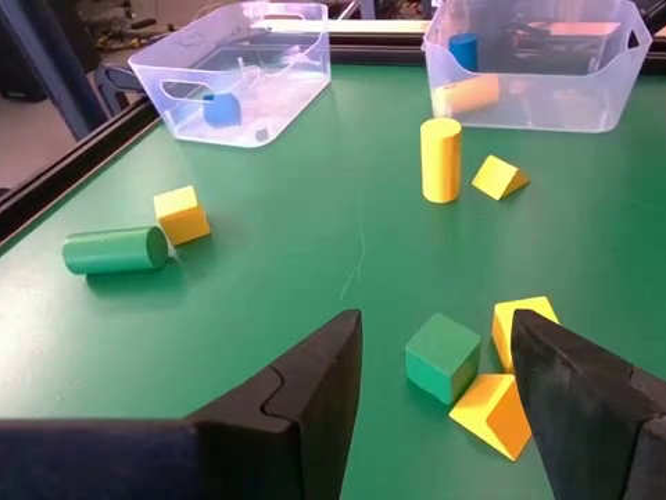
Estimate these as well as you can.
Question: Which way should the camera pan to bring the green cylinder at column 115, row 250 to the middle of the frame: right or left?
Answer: left

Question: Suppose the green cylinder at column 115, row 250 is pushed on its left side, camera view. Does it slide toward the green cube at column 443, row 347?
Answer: yes

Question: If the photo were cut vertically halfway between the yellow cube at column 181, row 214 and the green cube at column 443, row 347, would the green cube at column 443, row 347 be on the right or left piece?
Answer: right

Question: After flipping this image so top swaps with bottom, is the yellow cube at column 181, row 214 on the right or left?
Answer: left

